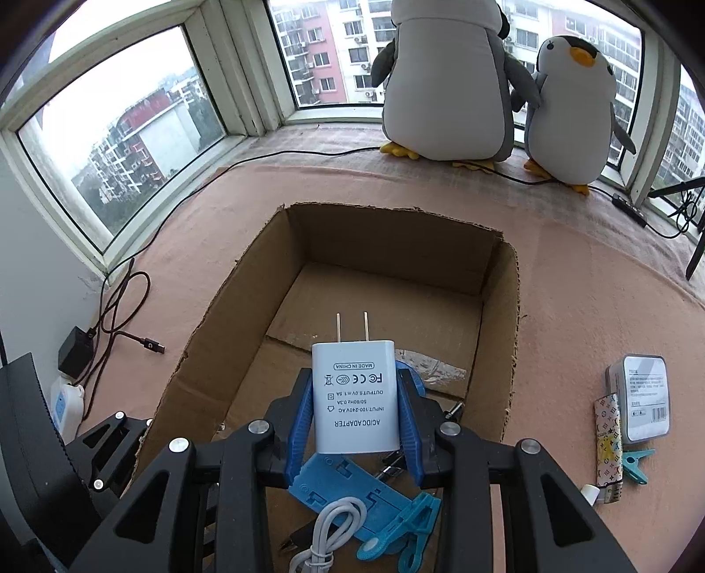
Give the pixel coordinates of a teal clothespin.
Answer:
(635,463)

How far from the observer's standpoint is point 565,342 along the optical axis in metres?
0.163

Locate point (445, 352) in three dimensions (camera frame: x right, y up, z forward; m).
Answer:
(0.062, -0.032, 0.174)

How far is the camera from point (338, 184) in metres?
0.308

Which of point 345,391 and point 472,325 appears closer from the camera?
point 345,391

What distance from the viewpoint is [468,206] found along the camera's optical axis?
0.838 feet

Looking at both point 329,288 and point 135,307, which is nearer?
point 329,288

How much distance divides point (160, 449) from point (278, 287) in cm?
15.2

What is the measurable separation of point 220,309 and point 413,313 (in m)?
0.134

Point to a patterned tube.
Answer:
(608, 445)

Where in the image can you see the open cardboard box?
[500,335]

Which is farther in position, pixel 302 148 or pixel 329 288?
pixel 302 148

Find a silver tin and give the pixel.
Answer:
[646,397]

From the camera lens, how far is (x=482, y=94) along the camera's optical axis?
0.210 meters

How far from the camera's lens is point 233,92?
1.227 ft

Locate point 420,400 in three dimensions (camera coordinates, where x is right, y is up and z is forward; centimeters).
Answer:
(2.4, -3.5, 9.3)

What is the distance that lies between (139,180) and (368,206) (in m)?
0.449

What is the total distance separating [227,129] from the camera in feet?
1.468

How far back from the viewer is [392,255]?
197mm

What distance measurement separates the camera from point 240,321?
0.180 m

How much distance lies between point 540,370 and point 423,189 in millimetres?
222
